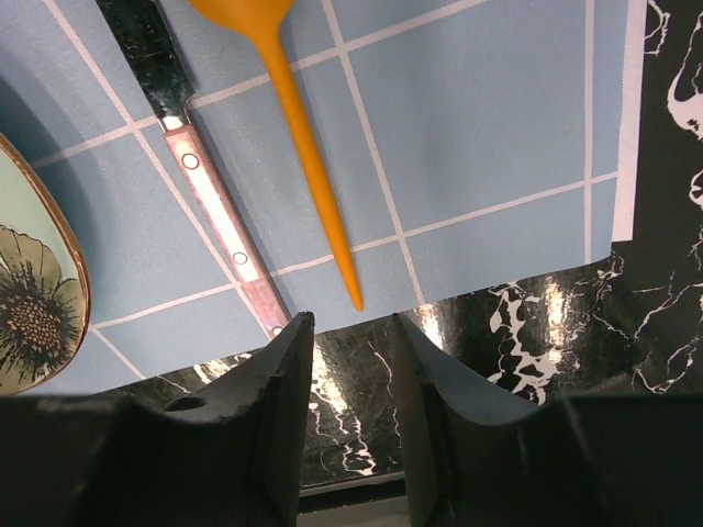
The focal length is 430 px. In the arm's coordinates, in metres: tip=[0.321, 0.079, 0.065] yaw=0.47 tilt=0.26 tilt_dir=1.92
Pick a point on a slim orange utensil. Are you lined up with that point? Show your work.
Slim orange utensil: at (257, 19)
Spot straight below the gripper: (347, 242)
Gap right in the image ≈ -0.025 m
Gap up in the image ≈ 0.089 m
Image right, in the arm's axes = (cos(yaw), sin(yaw)) = (cos(0.47), sin(0.47)) = (0.892, 0.453)
Image up, in the arm's axes = (-sin(yaw), cos(yaw)) = (-0.453, 0.892)
Move = gap right × image right + gap up × image up = -0.025 × (0.892, 0.453) + 0.089 × (-0.453, 0.892) = (-0.063, 0.068) m
Goal = tip + move = (0.321, 0.079) + (-0.063, 0.068) = (0.258, 0.147) m
Length of the move = √((-0.063)² + 0.068²) = 0.093 m
Lined up (within 0.02 m)? 0.093 ≥ 0.02, so no
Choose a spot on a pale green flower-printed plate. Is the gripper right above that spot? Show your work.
Pale green flower-printed plate: at (45, 288)
Spot straight below the gripper: (347, 242)
Gap right in the image ≈ -0.134 m
Gap up in the image ≈ -0.013 m
Image right, in the arm's axes = (cos(yaw), sin(yaw)) = (cos(0.47), sin(0.47)) = (0.892, 0.453)
Image up, in the arm's axes = (-sin(yaw), cos(yaw)) = (-0.453, 0.892)
Move = gap right × image right + gap up × image up = -0.134 × (0.892, 0.453) + (-0.013) × (-0.453, 0.892) = (-0.114, -0.072) m
Goal = tip + move = (0.321, 0.079) + (-0.114, -0.072) = (0.207, 0.007) m
Length of the move = √((-0.114)² + (-0.072)²) = 0.135 m
Lined up (within 0.02 m)? 0.135 ≥ 0.02, so no
